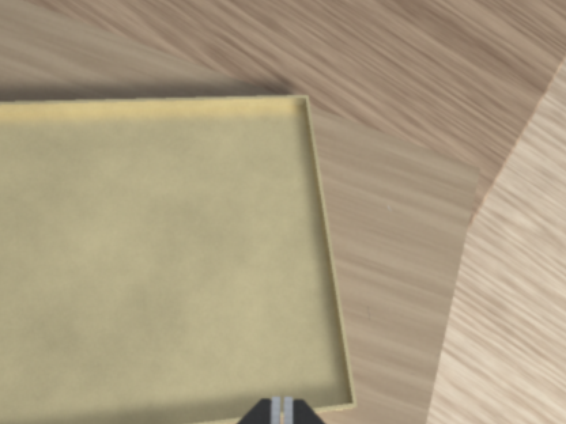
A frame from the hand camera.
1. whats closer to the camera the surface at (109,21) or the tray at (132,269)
tray at (132,269)
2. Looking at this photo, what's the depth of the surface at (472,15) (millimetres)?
509
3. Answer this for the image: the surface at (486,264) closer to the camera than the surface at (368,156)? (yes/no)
No
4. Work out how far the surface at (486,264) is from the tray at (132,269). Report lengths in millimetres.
867
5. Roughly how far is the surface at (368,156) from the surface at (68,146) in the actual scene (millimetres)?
193
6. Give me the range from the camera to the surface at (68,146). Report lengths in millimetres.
412
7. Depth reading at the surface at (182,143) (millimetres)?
426
